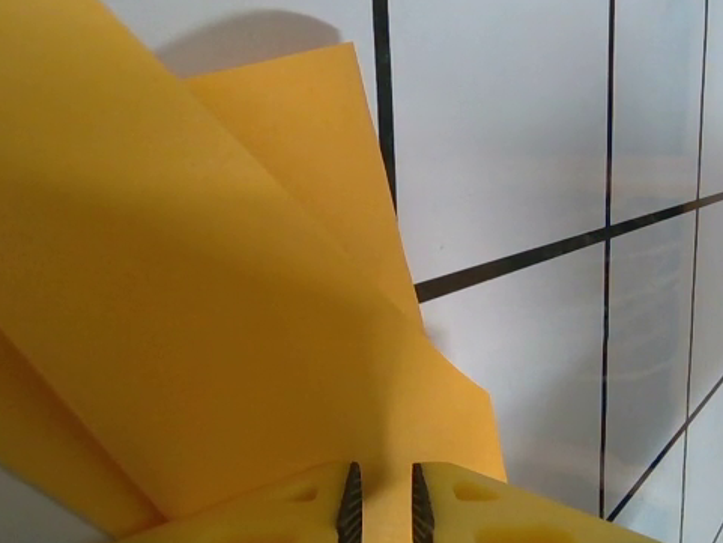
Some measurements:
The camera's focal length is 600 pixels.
pixel x=514, y=29 range from camera ... 12.8 cm
pixel x=543, y=423 distance from viewpoint ... 15.6 cm
the paper at pixel x=170, y=253 camera range ... 7.1 cm
closer: pixel x=384, y=218 or pixel x=80, y=238 ... pixel x=80, y=238
depth to pixel x=185, y=259 ... 7.3 cm
camera range to pixel x=262, y=247 ... 8.0 cm
d(the paper at pixel x=170, y=253, pixel x=185, y=259) ... 0.2 cm
